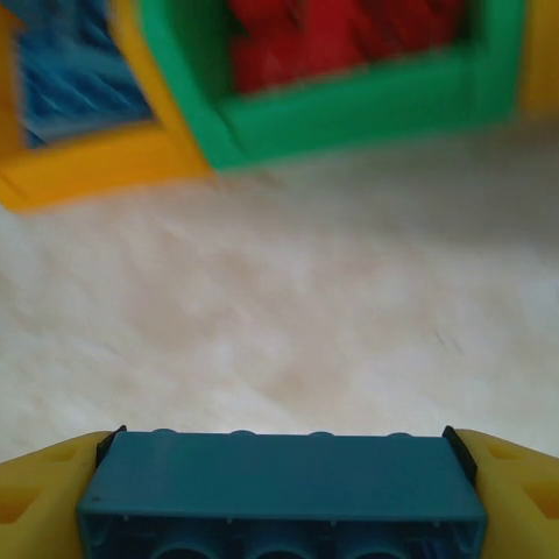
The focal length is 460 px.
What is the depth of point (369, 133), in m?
0.176
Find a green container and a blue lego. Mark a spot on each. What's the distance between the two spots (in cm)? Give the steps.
Green container: pixel (460, 86), depth ≈ 15.9 cm
Blue lego: pixel (170, 495), depth ≈ 7.3 cm
Gap in the image plane ≈ 13.1 cm
Depth gap = 15.9 - 7.3 = 8.6 cm
Straight-line distance = √(gap in the image plane² + depth gap²) = √(13.1² + 8.6²) = 15.7 cm
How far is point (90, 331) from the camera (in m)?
0.265
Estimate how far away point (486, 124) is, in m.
0.167
